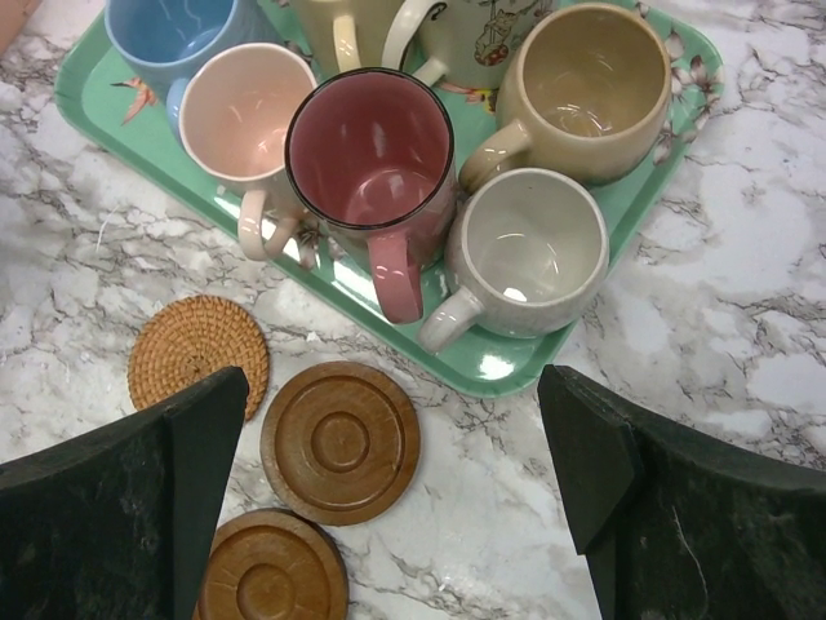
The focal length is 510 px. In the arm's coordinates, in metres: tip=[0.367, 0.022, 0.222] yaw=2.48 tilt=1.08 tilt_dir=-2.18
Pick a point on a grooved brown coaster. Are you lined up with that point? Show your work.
Grooved brown coaster: pixel (340, 433)
Spot straight below the gripper: (431, 398)
Error right in the picture ≈ -0.063 m
Error up in the picture ≈ -0.024 m
Picture right, in the arm's axes = (cos(yaw), sin(yaw)) = (cos(2.48), sin(2.48)) = (-0.789, 0.614)
Picture up, in the arm's axes = (-sin(yaw), cos(yaw)) = (-0.614, -0.789)
Move = error right × picture right + error up × picture up = -0.063 × (-0.789, 0.614) + (-0.024) × (-0.614, -0.789) = (0.064, -0.020) m
Goal = tip + move = (0.367, 0.022) + (0.064, -0.020) = (0.431, 0.002) m
Distance to move = √(0.064² + (-0.020)²) = 0.067 m
Lined up (within 0.02 m)? 0.067 ≥ 0.02, so no
